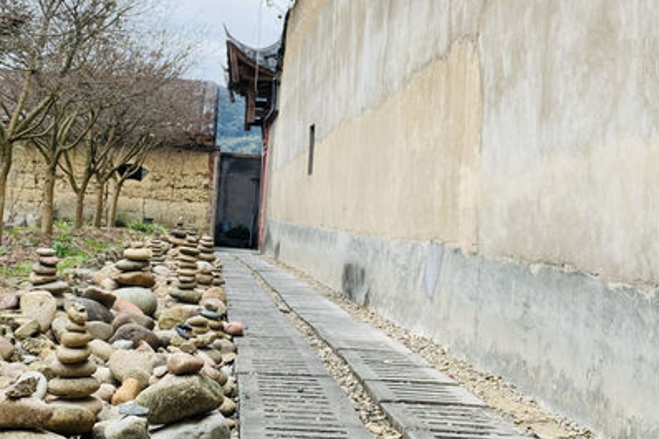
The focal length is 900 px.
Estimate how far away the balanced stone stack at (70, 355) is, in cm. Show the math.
Edge pixels: (74, 305), (81, 409)
Physical span ≈ 31.2 cm
Apparent span = √((81 − 74)² + (409 − 305)²) = 104 px
Depth = focal length × physical span / apparent span = 900 × 31.2 / 104 = 270.0 cm
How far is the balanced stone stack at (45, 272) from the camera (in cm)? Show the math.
Edge pixels: (49, 247), (49, 293)
Physical span ≈ 35.7 cm
Apparent span = 293 − 247 = 46 px
Depth = focal length × physical span / apparent span = 900 × 35.7 / 46 = 698.5 cm
